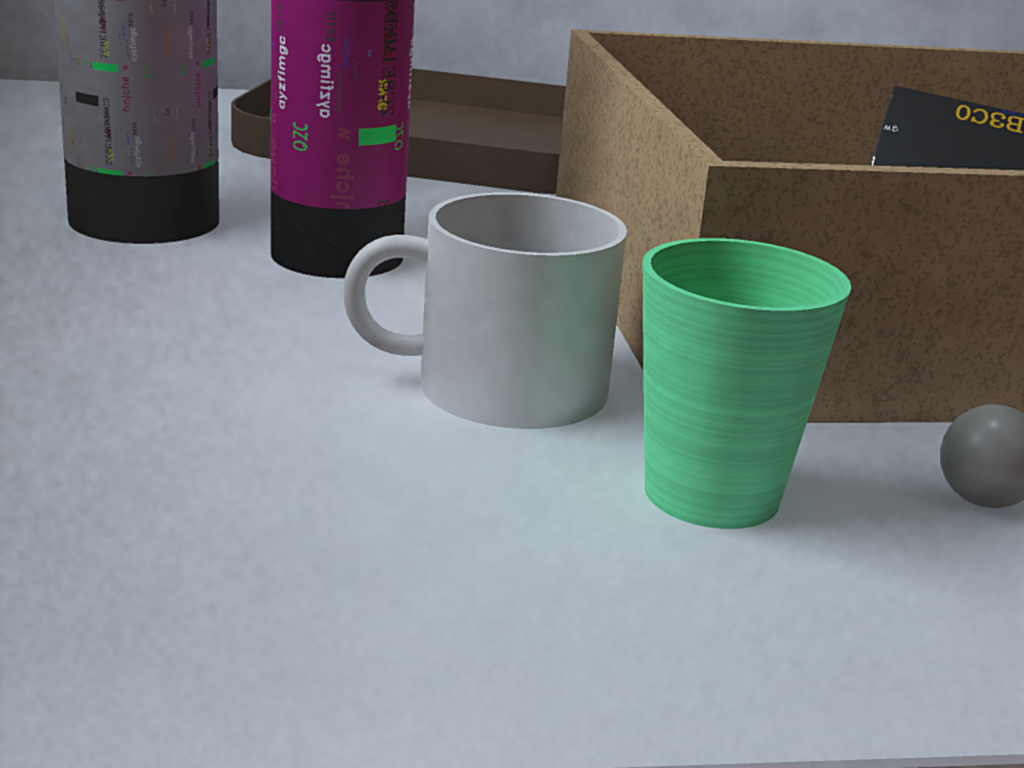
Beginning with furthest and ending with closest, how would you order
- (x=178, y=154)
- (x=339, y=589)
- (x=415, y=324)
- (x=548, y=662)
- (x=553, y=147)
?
(x=553, y=147) > (x=178, y=154) > (x=415, y=324) > (x=339, y=589) > (x=548, y=662)

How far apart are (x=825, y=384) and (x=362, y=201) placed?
0.272 m

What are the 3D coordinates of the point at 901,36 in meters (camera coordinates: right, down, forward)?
(0.351, -0.313, 1.241)

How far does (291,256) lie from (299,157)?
57mm

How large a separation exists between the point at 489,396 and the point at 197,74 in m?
0.294

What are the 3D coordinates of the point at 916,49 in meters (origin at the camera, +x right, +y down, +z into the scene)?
(0.257, -0.212, 0.875)

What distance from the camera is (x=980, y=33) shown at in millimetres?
1250

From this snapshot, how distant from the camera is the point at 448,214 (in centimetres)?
63.4

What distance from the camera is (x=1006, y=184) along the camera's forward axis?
23.65 inches

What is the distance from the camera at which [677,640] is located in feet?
1.541

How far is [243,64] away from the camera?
3.848ft

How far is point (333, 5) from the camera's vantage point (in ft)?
2.297

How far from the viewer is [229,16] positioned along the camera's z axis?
45.46 inches

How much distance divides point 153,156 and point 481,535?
361 millimetres

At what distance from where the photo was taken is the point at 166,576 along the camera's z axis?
482 millimetres

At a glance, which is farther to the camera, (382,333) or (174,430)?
(382,333)

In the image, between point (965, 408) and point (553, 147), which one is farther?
point (553, 147)

